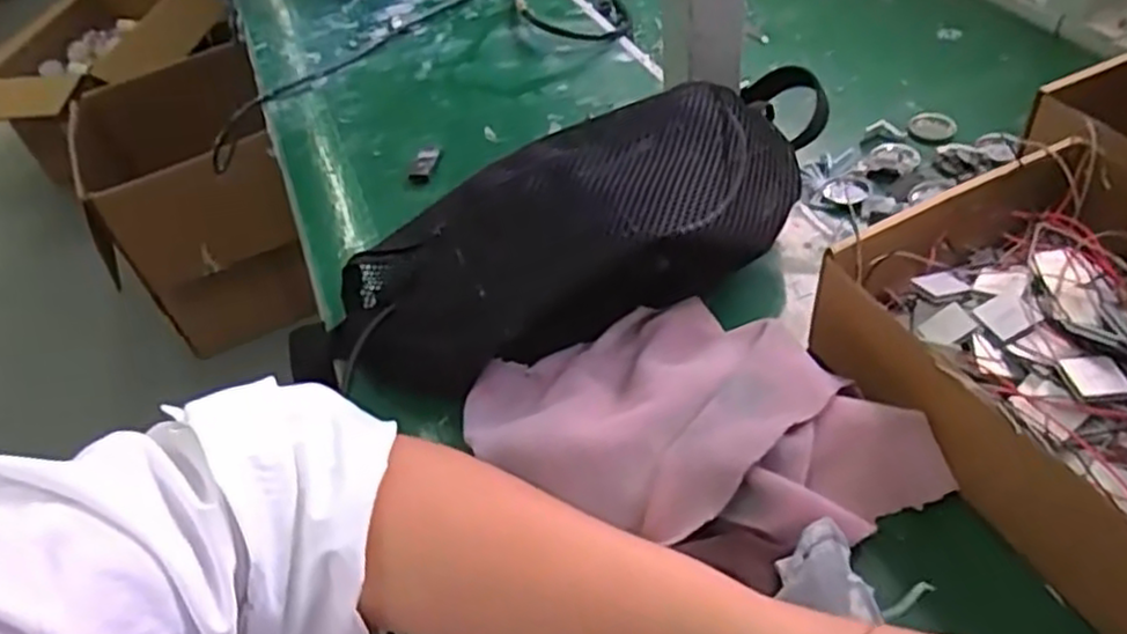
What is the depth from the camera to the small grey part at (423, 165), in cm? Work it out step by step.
Opposite edges: (435, 147), (415, 183)
True span across the line of sight ≈ 3.0 cm
Apparent span = √((435 − 415)² + (183 − 147)²) = 41 px
Focal length ≈ 780 px
Depth = focal length × true span / apparent span = 780 × 3.0 / 41 = 57.1 cm
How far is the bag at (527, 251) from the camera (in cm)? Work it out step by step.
Opposite edges: (289, 351), (828, 120)
True span across the line of sight ≈ 32.0 cm
Apparent span = √((828 − 289)² + (351 − 120)²) = 586 px
Depth = focal length × true span / apparent span = 780 × 32.0 / 586 = 42.6 cm
